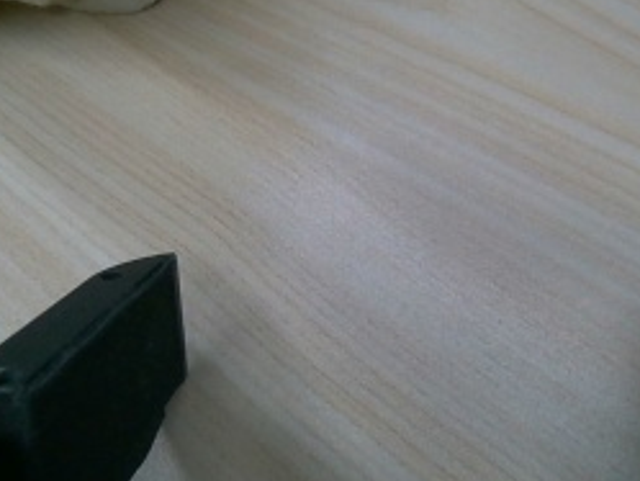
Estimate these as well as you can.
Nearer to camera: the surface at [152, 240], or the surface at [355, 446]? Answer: the surface at [355, 446]
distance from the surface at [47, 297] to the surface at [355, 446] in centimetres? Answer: It's about 6.5 centimetres.
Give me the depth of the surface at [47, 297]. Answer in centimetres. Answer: It's about 11.2 centimetres away.
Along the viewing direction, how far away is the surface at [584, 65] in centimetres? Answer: It's about 12.5 centimetres away.
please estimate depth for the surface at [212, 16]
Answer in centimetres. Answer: Roughly 14.3 centimetres from the viewpoint.
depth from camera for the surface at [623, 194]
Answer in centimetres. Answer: That's 10.9 centimetres.
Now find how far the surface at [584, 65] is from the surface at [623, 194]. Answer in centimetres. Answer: ~3.6 centimetres
